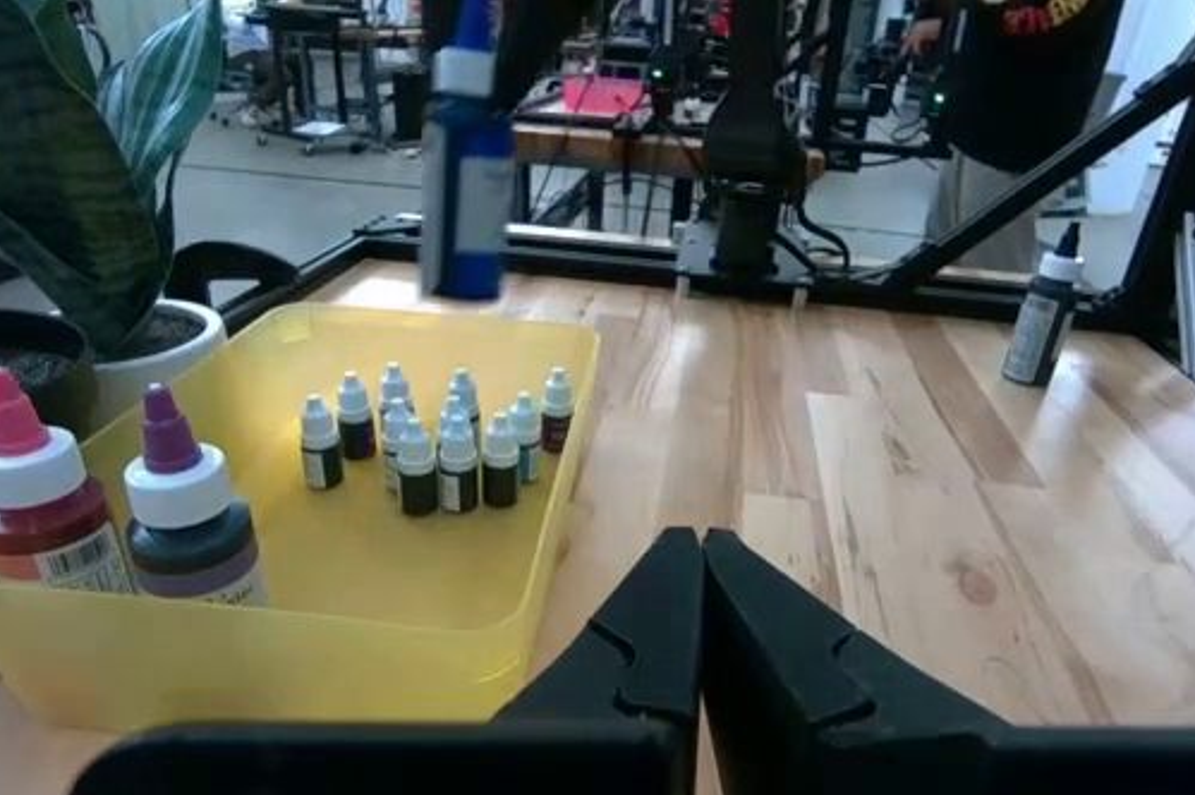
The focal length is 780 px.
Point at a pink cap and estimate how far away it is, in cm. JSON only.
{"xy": [17, 437], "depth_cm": 22.7}
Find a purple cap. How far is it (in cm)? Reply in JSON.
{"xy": [171, 451], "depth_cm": 22.2}
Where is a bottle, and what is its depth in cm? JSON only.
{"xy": [44, 528], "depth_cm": 23.2}
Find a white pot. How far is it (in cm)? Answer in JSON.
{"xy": [123, 377], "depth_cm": 34.1}
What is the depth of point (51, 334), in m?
0.35
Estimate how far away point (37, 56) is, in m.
0.31
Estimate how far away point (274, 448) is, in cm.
42.3
